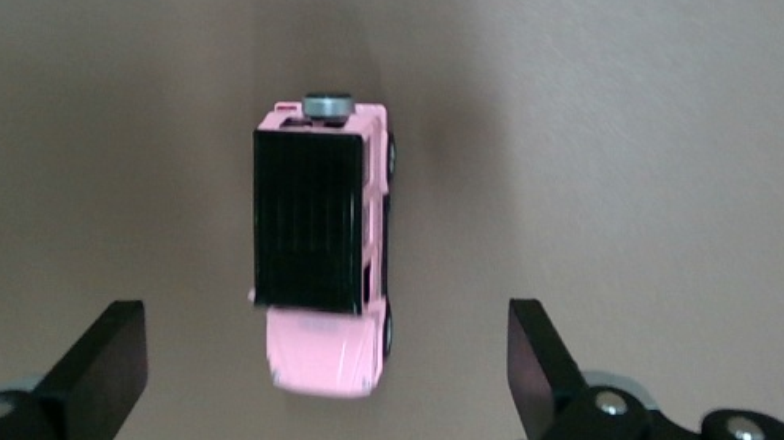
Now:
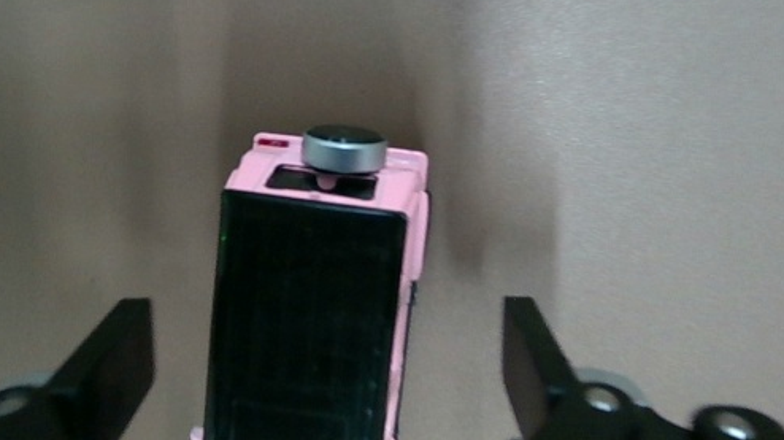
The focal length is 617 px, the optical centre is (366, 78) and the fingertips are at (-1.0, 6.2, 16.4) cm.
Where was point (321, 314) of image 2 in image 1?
[317, 199]
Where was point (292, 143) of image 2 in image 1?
[297, 107]
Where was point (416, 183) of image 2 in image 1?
[374, 121]
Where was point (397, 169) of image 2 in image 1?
[362, 114]
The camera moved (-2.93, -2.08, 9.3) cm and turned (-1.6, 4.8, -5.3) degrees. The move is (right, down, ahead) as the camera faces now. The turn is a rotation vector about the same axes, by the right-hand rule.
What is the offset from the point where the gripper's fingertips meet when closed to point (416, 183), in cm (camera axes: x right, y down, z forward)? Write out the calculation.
Match in image 1: (374, 121)
Lens distortion: small
With the camera's turn undone = (374, 121) rotated by (1.6, -4.8, 5.3) degrees = (319, 102)
Disparity in x = 319 - 416 = -97 px
Pixels from centre = 319 - 366 = -47 px
Depth = (focal length * move right - pixels from centre * move ahead) / disparity = (617 * (-2.93) - (-47) * 9.3) / (-97) = (-1807.81 - (-437.1)) / (-97) = -1370.71 / (-97) = 14.1 cm
Right of the camera = (x - centre x) * depth / focal length = (416 - 366) * 14.1 / 617 = 1.1 cm
Down from the camera = (y - centre y) * depth / focal length = (183 - 78) * 14.1 / 617 = 2.4 cm
Offset = (right, down, depth) - fingertips = (1.1, 2.4, 14.1) - (-1.0, 6.2, 16.4) = (2.1, -3.8, -2.3) cm
Between the fingers? no
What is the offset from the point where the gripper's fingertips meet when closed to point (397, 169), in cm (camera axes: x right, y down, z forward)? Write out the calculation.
Match in image 1: (362, 114)
Lens distortion: small
With the camera's turn undone = (362, 114) rotated by (1.6, -4.8, 5.3) degrees = (308, 94)
Disparity in x = 308 - 397 = -89 px
Pixels from centre = 308 - 366 = -58 px
Depth = (focal length * move right - pixels from centre * move ahead) / disparity = (617 * (-2.93) - (-58) * 9.3) / (-89) = (-1807.81 - (-539.4)) / (-89) = -1268.41 / (-89) = 14.3 cm
Right of the camera = (x - centre x) * depth / focal length = (397 - 366) * 14.3 / 617 = 0.7 cm
Down from the camera = (y - centre y) * depth / focal length = (169 - 78) * 14.3 / 617 = 2.1 cm
Offset = (right, down, depth) - fingertips = (0.7, 2.1, 14.3) - (-1.0, 6.2, 16.4) = (1.7, -4.1, -2.1) cm
Between the fingers? no
